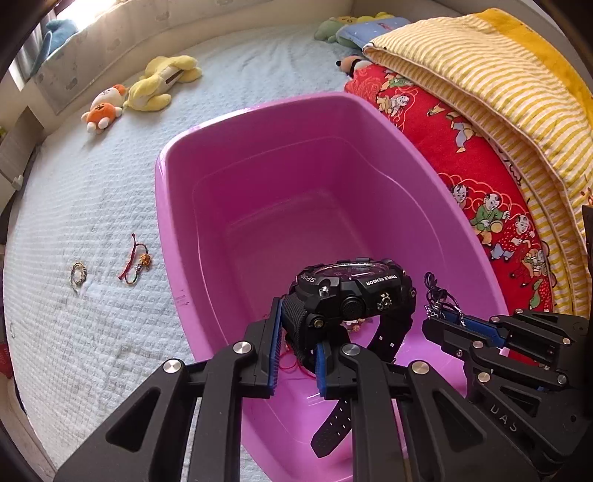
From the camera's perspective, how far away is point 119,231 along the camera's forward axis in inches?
13.78

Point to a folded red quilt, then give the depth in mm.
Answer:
[463,156], 207 mm

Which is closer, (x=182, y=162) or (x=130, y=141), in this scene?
(x=182, y=162)

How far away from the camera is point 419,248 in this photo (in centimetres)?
24.5

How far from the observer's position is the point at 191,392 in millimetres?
61

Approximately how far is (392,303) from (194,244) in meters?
0.18

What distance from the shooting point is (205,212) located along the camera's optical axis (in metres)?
0.27

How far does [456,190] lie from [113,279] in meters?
0.56

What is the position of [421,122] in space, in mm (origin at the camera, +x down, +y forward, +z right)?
(-173, 244, 172)

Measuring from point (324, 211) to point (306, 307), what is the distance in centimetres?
30.8

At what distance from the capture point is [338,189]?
1.201 feet

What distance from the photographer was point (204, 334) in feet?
0.45

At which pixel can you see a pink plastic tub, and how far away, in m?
[178, 208], 0.185 m

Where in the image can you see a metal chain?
(439, 297)

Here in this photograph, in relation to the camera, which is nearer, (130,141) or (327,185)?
(327,185)

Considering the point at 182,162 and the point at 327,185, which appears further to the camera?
the point at 327,185

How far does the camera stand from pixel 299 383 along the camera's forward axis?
0.28 meters

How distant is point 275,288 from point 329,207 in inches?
6.38

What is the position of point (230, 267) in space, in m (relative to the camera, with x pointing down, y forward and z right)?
(0.028, 0.323, -0.098)

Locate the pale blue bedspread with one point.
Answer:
(93, 208)

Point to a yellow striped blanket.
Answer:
(482,74)

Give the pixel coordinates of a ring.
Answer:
[79, 274]

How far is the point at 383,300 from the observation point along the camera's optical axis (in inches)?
3.40
